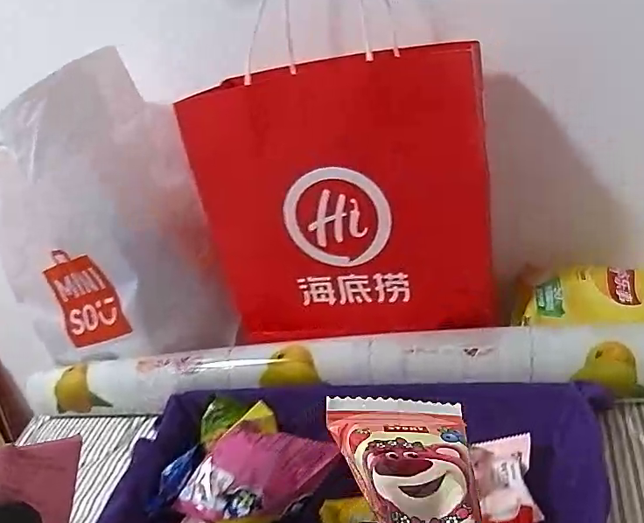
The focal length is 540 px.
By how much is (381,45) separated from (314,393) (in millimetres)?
314

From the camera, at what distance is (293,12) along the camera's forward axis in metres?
0.47

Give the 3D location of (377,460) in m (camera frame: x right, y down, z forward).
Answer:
(0.013, 0.047, 0.120)

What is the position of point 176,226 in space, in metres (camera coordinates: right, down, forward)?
(-0.133, -0.036, 0.484)

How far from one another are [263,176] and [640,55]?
0.34 m

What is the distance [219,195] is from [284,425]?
194mm

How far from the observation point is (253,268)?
462 mm

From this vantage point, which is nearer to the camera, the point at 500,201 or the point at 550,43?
the point at 550,43

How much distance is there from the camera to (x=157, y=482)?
1.235ft

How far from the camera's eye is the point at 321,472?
1.069 ft

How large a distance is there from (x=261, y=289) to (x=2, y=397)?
0.64 m

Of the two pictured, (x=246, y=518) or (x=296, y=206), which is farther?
(x=296, y=206)

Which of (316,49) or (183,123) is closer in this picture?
(183,123)

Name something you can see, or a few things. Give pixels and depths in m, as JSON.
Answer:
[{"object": "purple cloth", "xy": [566, 499], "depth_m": 0.281}]

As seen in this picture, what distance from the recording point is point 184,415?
437mm

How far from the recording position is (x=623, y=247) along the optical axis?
18.86 inches

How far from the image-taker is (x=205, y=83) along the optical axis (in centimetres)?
52.4

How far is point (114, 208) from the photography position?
43.6cm
